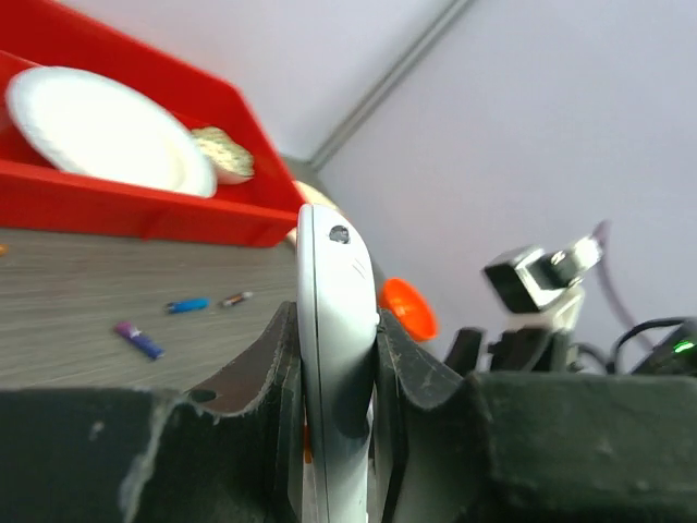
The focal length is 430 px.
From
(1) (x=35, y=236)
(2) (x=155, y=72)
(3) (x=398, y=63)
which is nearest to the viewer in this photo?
(1) (x=35, y=236)

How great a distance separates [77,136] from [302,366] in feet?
1.490

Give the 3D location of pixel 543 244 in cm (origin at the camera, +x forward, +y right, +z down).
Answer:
(68.8, 31.4, -3.1)

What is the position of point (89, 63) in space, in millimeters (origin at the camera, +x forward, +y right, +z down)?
(517, -318, -245)

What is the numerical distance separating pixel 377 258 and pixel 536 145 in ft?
1.138

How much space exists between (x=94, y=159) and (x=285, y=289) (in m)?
0.259

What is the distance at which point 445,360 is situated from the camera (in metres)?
0.301

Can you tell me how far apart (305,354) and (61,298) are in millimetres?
325

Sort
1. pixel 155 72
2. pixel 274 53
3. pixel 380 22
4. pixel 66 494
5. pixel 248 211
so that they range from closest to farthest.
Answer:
1. pixel 66 494
2. pixel 248 211
3. pixel 155 72
4. pixel 274 53
5. pixel 380 22

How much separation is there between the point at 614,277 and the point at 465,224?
244 mm

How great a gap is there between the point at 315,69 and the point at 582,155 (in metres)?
0.461

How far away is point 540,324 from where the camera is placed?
0.264 meters

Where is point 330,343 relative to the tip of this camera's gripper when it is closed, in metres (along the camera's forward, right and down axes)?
(-0.049, -0.001, 0.001)

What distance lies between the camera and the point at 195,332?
0.413m

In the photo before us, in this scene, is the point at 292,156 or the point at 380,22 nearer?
the point at 380,22

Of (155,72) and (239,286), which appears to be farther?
(155,72)

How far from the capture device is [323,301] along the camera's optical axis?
0.324ft

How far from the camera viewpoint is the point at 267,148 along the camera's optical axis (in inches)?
24.37

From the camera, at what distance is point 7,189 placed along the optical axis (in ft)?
0.990

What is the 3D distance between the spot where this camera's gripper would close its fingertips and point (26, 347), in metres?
0.274

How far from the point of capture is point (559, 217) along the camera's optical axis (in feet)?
2.220

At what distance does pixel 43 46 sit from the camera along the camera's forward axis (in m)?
0.475

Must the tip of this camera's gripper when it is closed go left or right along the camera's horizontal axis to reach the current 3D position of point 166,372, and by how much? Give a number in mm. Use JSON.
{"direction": "left", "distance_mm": 153}

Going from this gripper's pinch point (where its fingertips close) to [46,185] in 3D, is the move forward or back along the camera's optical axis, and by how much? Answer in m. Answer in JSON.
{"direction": "forward", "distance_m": 0.160}

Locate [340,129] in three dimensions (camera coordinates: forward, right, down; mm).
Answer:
(895, -19, -282)

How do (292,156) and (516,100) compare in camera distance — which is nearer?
(516,100)

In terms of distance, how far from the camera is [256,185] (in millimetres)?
615
